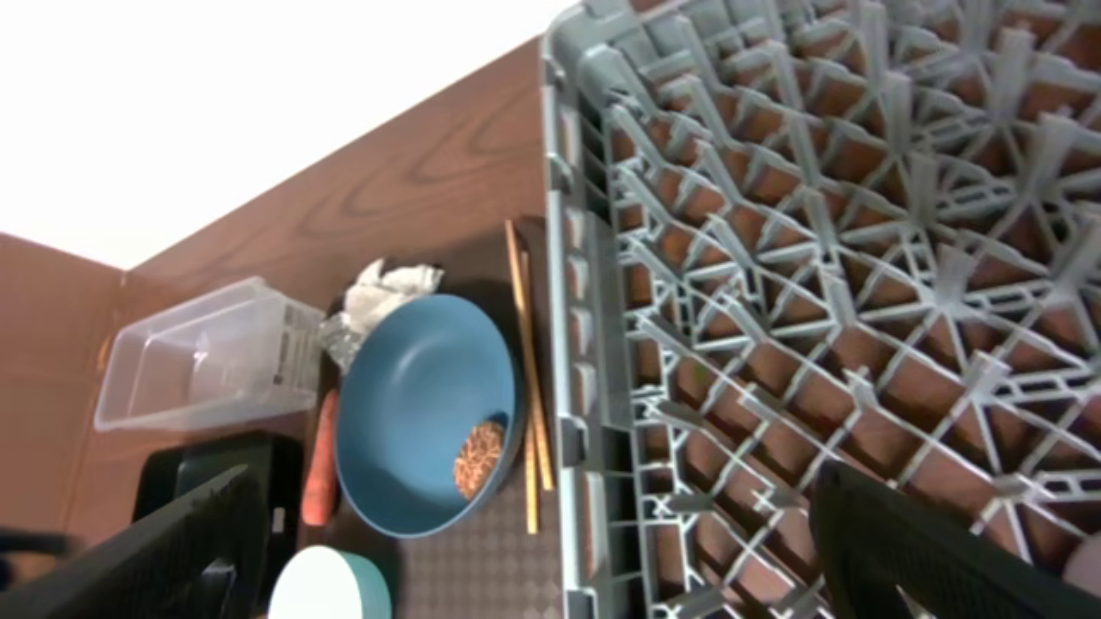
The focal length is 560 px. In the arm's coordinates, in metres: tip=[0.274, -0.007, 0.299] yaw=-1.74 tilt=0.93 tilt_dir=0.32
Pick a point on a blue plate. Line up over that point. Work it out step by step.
Blue plate: pixel (430, 380)
Where the gripper would land: (811, 515)
Offset right in the picture ≈ -0.317 m
Offset up in the picture ≈ 0.119 m
Picture right, in the arm's axes = (cos(yaw), sin(yaw)) = (cos(-1.74), sin(-1.74)) = (-0.168, -0.986)
Picture up, in the arm's axes = (-sin(yaw), cos(yaw)) = (0.986, -0.168)
Move = offset right × picture right + offset up × picture up = -0.317 × (-0.168, -0.986) + 0.119 × (0.986, -0.168) = (0.171, 0.293) m
Goal = tip + move = (0.274, -0.007) + (0.171, 0.293) = (0.445, 0.286) m
Distance to move = √(0.171² + 0.293²) = 0.339 m
Already lined up (within 0.02 m)? 0.339 ≥ 0.02, so no
